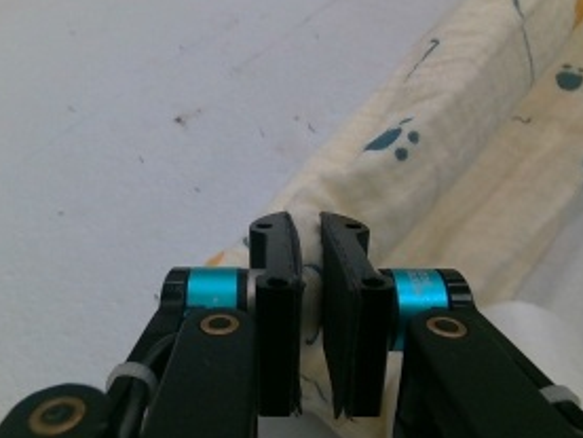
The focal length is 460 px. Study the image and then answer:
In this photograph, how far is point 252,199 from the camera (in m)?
0.175

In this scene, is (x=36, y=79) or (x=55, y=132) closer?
(x=55, y=132)

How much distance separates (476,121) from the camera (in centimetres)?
14.6

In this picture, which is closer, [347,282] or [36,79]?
[347,282]

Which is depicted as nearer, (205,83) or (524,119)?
(524,119)

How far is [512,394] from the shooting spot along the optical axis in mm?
57

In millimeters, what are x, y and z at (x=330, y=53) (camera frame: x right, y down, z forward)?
(19, -81, 228)

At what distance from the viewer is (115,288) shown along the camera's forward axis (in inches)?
6.05

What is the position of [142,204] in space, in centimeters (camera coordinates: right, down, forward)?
(-5.8, -0.6, 17.6)

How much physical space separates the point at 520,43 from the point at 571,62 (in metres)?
0.059

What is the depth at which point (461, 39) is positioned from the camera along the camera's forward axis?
0.157m

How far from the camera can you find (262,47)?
0.235m

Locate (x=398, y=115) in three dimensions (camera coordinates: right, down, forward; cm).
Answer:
(3.0, -2.9, 13.3)

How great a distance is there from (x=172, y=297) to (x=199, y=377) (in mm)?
27

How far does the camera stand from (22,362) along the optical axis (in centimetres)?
13.9

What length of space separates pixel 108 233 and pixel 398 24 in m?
0.176

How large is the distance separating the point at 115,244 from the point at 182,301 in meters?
0.096

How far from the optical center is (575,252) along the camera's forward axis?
154 millimetres

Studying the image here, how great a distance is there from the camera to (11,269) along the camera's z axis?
0.526 feet

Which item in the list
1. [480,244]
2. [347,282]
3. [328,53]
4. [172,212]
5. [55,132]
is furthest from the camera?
[328,53]

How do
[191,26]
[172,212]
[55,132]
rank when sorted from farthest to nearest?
1. [191,26]
2. [55,132]
3. [172,212]

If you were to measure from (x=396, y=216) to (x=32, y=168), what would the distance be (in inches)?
6.13

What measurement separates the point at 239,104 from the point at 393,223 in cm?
10.6
